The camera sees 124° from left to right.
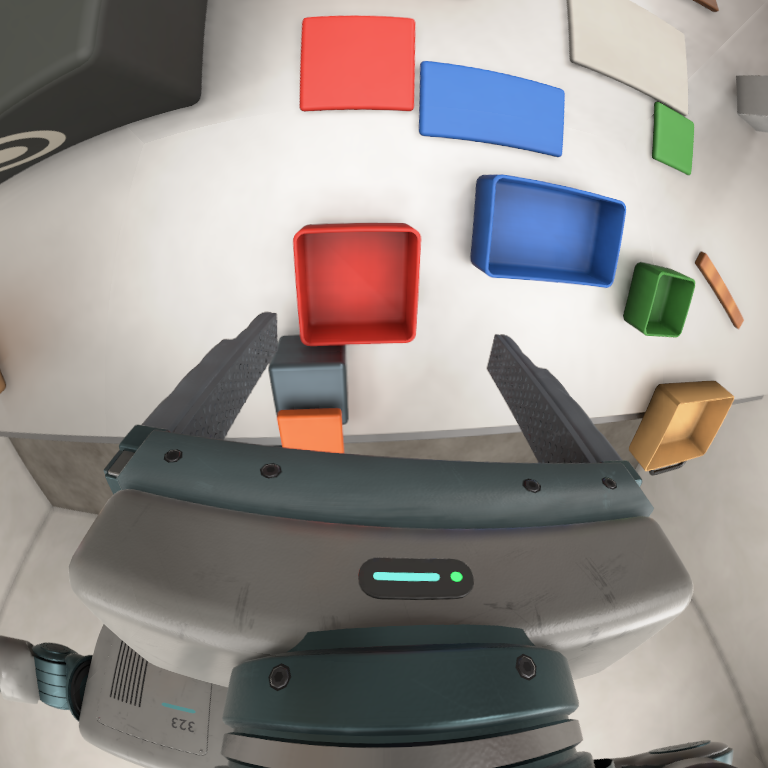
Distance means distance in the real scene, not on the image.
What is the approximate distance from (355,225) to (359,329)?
0.087 meters

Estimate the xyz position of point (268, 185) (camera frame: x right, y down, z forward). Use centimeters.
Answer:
(-9.0, -15.4, 23.7)

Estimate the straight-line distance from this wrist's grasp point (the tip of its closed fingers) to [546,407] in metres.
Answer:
0.103

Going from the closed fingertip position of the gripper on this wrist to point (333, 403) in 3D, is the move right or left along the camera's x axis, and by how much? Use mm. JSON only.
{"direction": "left", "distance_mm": 41}

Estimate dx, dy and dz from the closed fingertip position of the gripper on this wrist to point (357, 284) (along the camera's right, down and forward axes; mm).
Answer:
(-23, -57, 79)

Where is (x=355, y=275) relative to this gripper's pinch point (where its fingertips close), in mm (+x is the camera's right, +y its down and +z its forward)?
(-24, -63, 75)

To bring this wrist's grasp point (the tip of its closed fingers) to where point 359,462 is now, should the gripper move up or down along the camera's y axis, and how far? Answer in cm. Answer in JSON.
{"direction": "down", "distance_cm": 4.3}

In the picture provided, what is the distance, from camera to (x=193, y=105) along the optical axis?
0.190m

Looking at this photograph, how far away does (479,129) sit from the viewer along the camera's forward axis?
21.9 cm

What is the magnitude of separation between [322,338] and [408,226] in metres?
0.109

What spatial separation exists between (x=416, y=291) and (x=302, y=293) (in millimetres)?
86

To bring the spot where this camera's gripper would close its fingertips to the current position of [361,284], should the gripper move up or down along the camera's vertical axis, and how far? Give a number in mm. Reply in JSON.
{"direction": "up", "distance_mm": 57}

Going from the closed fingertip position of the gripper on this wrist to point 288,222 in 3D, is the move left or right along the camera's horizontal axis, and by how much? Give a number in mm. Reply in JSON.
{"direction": "left", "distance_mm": 77}

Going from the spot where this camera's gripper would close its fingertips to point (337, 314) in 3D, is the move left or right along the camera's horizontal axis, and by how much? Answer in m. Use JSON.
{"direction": "left", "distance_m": 0.041}

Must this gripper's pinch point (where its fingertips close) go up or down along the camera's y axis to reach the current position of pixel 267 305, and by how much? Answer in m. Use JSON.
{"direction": "up", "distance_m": 0.042}

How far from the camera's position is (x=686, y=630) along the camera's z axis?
3.433ft

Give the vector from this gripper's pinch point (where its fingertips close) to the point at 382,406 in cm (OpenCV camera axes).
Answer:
(-0.3, 4.8, 15.0)

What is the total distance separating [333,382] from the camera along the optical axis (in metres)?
0.267

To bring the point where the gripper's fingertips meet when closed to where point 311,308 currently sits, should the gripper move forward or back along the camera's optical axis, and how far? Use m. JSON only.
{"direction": "forward", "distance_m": 0.086}

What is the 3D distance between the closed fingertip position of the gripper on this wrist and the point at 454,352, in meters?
0.141
